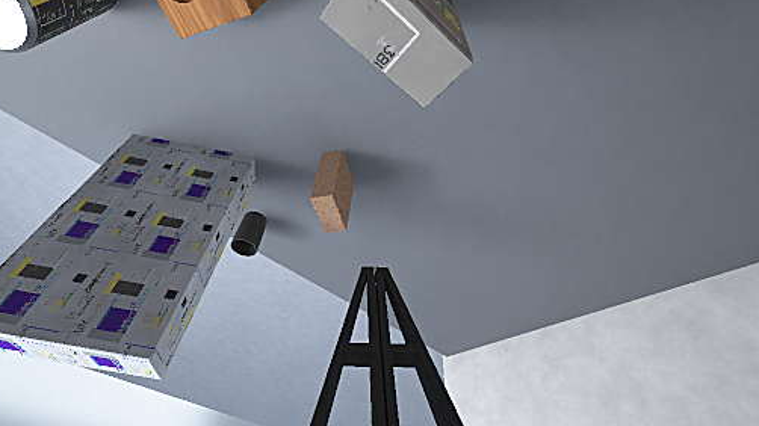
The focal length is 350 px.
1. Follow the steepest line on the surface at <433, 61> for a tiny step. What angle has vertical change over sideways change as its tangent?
about 0°
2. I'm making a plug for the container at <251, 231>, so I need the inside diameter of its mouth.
about 35 millimeters
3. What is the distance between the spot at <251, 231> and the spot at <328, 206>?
about 167 millimeters
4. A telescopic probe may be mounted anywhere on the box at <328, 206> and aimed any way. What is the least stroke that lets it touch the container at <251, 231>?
about 128 millimeters
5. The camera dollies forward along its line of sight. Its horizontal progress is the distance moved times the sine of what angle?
about 45°
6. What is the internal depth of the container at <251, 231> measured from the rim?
about 53 millimeters
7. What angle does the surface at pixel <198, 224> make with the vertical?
about 0°
